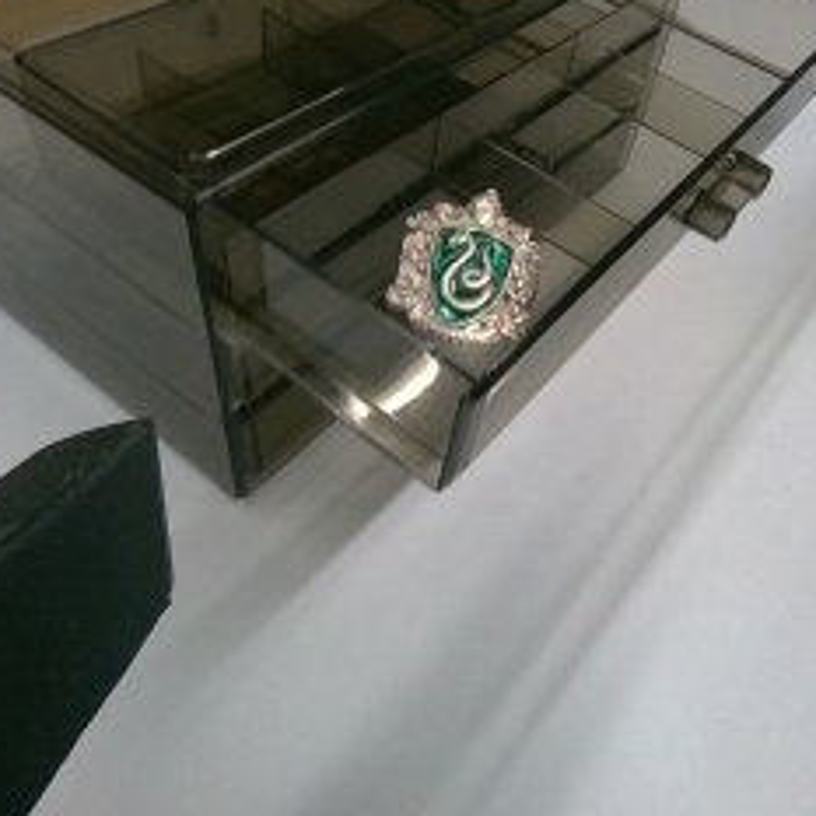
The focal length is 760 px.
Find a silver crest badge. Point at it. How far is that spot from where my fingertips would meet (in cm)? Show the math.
Where the fingertips would meet: pixel (534, 446), depth ≈ 11.4 cm
Silver crest badge: pixel (460, 292), depth ≈ 17.2 cm
Ahead = object depth − fingertip depth = 17.2 − 11.4 = 5.8 cm
Right of the fingertips ≈ -1.2 cm
Down from the fingertips ≈ -3.1 cm
Straight-line distance = √(ahead² + right² + down²) = √(5.8² + (-1.2)² + (-3.1)²) = 6.7 cm
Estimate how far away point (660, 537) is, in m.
0.235
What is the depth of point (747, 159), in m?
0.204
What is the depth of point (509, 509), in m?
0.235
